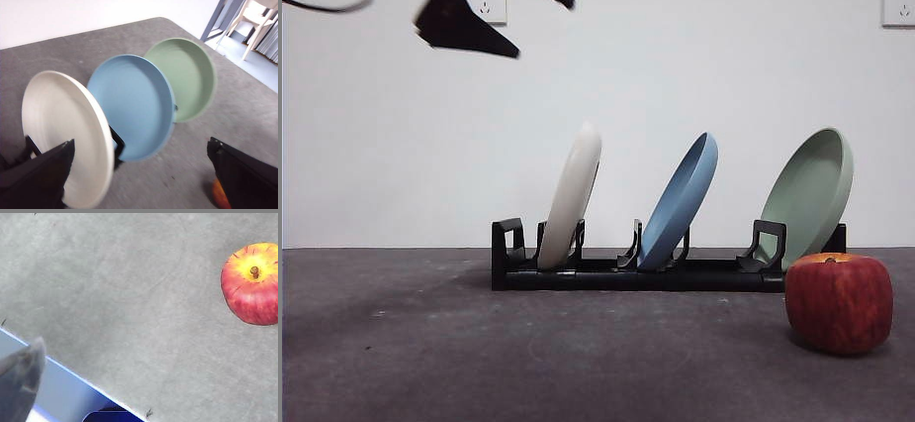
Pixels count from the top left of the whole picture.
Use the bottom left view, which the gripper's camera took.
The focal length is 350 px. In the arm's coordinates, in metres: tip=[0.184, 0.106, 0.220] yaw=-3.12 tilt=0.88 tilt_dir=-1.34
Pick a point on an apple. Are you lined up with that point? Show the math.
Apple: pixel (261, 283)
Spot straight below the gripper: (225, 420)
Error right in the picture ≈ 0.044 m
Error up in the picture ≈ 0.099 m
Picture right, in the arm's axes = (cos(yaw), sin(yaw)) = (cos(-3.12), sin(-3.12)) = (-1.000, -0.022)
Picture up, in the arm's axes = (-sin(yaw), cos(yaw)) = (0.022, -1.000)
Move = error right * picture right + error up * picture up = 0.044 * (-1.000, -0.022) + 0.099 * (0.022, -1.000) = (-0.042, -0.100) m
Goal = tip + move = (0.184, 0.106) + (-0.042, -0.100) = (0.142, 0.006) m
Distance to move = sqrt((-0.042)^2 + (-0.100)^2) = 0.108 m
Lined up (within 0.02 m)? 0.108 >= 0.02, so no
